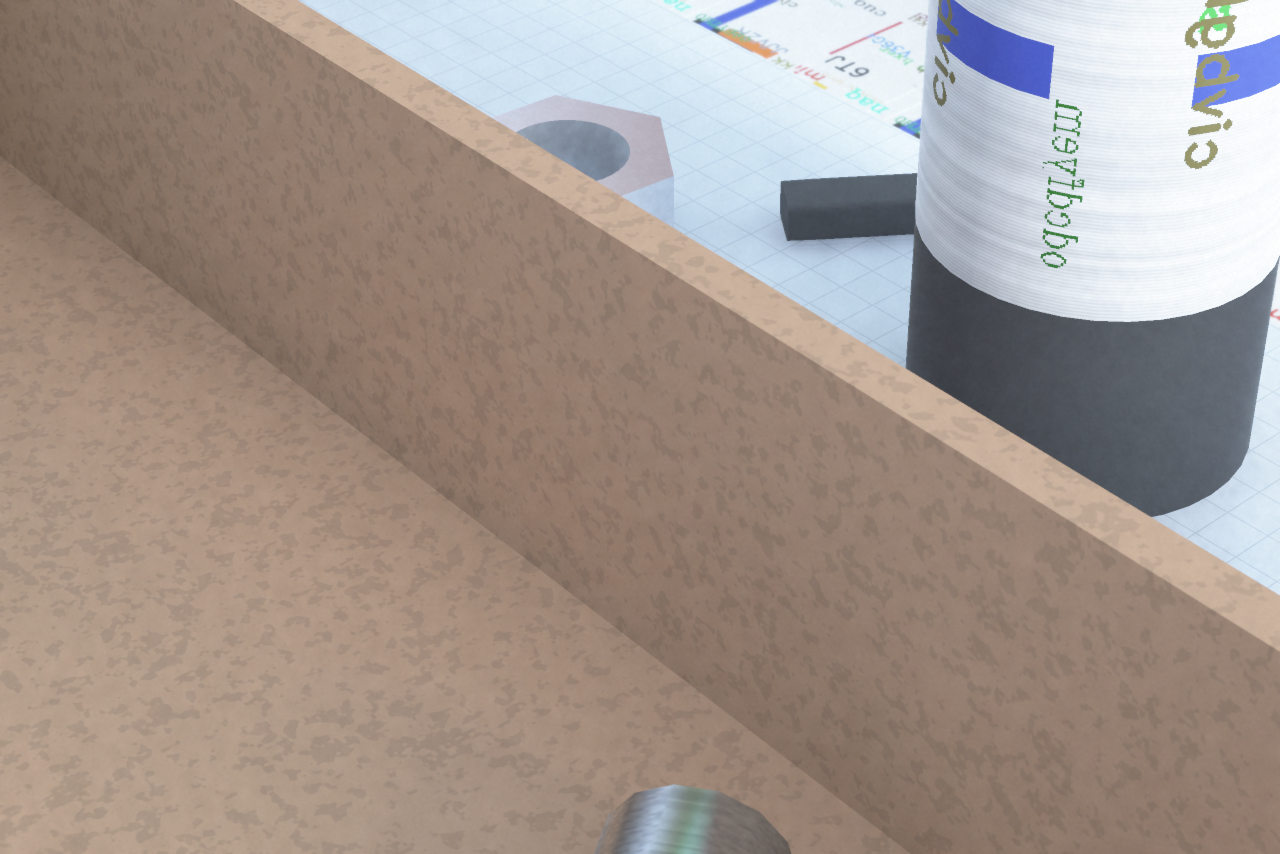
What's the depth of the plug @ (x=848, y=206) in this frame, in cm? Tell me briefly. I'd estimate 49.7 cm.
Of the spot at (x=774, y=3) and the spot at (x=3, y=666), which sits deeper in the scene? Tell me briefly. The spot at (x=774, y=3), it's more distant.
depth from camera for the spot at (x=538, y=87)
Report lengths in cm. Tell me briefly. I'd say 55.2 cm.
What's the camera depth reading for the spot at (x=454, y=515), in cm? Tell me briefly. I'd estimate 42.8 cm.
From where this photo was taken, how far away is the spot at (x=1202, y=419), in cm? Tell me briefly. I'd say 42.3 cm.
How far is the spot at (x=237, y=508) to the plug @ (x=848, y=206), in cm? Tell me briefly. approx 13.7 cm
